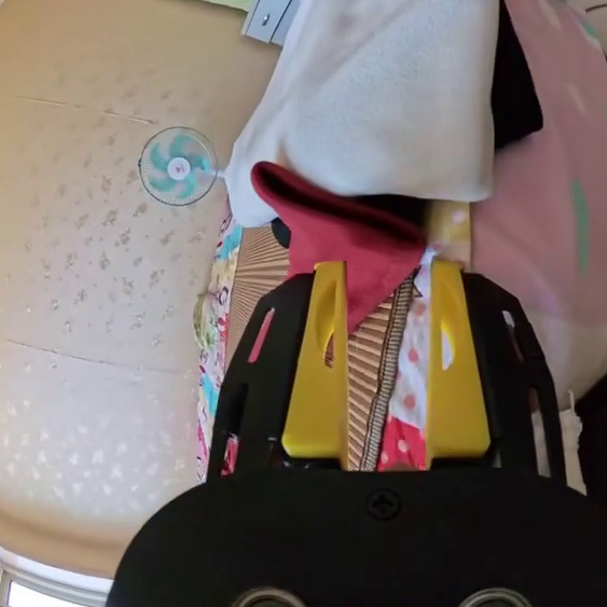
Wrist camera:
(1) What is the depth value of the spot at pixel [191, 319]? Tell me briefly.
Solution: 1.92m, roughly.
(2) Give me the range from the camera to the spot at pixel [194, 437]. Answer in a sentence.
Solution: It's roughly 1.97m from the lens.
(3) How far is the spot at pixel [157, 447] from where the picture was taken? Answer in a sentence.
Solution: The depth is 1.89m.
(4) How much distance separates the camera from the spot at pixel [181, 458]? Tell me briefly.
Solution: Approximately 1.94m.
